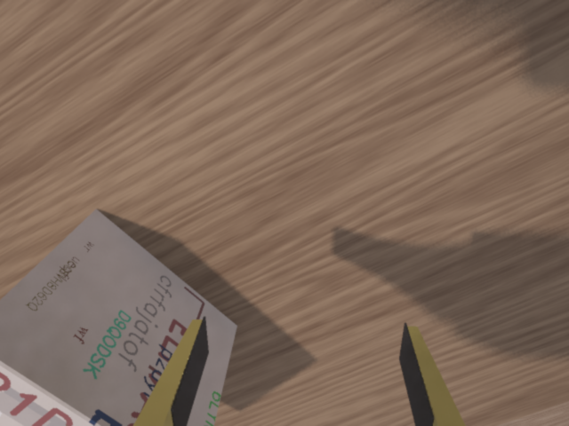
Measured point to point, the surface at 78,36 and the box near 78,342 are 0.13 meters apart.
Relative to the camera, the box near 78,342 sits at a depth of 0.17 meters.
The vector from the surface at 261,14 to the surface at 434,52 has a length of 0.08 meters.
